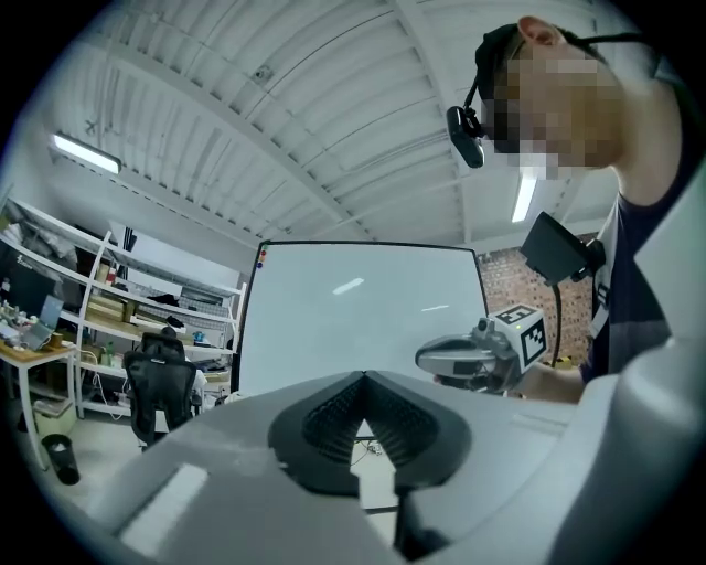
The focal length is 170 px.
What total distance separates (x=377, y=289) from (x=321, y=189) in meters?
1.545

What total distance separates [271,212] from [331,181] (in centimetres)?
96.7

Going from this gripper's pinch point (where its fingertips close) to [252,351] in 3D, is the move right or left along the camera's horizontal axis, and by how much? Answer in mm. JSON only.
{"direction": "left", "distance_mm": 456}

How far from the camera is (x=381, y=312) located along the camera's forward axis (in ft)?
2.264

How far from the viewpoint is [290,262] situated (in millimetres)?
761

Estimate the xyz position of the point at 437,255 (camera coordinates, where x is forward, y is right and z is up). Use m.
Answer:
(0.782, 0.411, 0.152)

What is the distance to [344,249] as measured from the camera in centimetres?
78.4

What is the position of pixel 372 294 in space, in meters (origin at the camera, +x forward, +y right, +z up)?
(0.716, 0.072, -0.037)

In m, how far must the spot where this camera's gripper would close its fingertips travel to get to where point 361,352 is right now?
0.571

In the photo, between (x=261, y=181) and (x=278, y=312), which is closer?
(x=278, y=312)

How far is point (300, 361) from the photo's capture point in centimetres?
62.2

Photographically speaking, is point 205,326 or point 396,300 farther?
point 205,326

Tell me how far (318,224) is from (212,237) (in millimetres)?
1866

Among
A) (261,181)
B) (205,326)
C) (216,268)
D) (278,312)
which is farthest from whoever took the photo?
(216,268)

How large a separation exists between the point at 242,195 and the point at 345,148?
1.411 meters

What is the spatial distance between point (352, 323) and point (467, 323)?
1.726ft

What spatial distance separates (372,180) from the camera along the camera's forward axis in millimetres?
1614

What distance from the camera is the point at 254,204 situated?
1867 millimetres

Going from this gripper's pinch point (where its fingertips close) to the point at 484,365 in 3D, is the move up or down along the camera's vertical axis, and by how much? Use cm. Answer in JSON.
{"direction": "down", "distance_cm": 5.0}

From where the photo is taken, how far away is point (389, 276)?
74.3 cm

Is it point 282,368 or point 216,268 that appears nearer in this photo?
point 282,368

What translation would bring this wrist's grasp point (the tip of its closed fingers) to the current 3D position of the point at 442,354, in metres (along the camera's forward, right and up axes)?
(0.096, 0.112, -0.043)

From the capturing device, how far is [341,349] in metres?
0.642

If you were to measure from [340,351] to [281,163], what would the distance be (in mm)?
1619

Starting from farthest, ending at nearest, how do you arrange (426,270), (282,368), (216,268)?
1. (216,268)
2. (426,270)
3. (282,368)

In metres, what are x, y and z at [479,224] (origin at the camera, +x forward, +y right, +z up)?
(2.093, 1.861, 0.922)

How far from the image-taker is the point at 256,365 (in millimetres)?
606
